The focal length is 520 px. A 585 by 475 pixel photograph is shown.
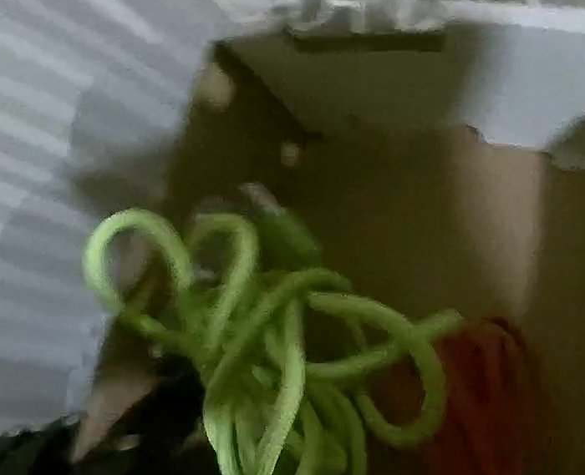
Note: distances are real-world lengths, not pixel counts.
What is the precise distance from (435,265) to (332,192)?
0.167 feet

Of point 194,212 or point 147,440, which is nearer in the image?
point 147,440

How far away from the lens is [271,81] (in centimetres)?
18.6

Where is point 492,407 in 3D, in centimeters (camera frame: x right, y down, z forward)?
(5.9, 4.5, 13.4)

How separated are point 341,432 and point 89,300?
0.386 metres

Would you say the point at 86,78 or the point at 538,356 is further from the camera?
the point at 86,78

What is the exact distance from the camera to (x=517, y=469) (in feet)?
0.413

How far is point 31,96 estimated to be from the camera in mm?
315

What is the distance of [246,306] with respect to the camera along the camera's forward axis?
145 millimetres

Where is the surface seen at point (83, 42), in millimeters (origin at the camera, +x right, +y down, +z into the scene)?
(-130, -137, 308)

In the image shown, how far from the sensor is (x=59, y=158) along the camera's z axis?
33.5 centimetres

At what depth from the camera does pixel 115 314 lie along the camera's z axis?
0.154m

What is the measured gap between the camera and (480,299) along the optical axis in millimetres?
160

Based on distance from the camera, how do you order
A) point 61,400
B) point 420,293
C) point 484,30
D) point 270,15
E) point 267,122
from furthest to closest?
point 61,400 > point 270,15 > point 267,122 > point 420,293 > point 484,30

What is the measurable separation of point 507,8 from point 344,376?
110 millimetres

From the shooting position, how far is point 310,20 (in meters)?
0.241

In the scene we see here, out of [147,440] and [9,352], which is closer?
[147,440]

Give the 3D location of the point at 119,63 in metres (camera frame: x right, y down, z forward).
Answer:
(-0.114, -0.128, 0.334)

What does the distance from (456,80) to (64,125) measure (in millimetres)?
283

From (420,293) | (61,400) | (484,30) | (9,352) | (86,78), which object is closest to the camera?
(484,30)

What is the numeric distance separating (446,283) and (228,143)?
0.089 metres

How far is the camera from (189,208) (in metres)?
0.171

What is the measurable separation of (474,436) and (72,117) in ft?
1.095
